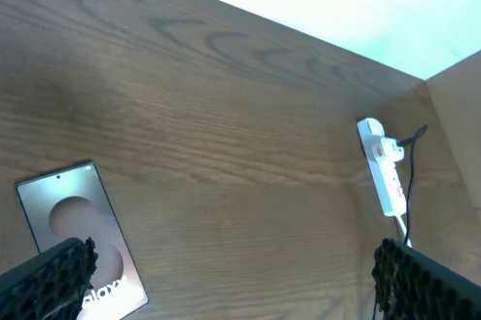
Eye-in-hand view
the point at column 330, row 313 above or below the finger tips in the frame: below
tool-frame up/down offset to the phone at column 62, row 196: down: 11.5 centimeters
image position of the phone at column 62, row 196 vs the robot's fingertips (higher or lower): higher
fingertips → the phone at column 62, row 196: 28.4 centimeters
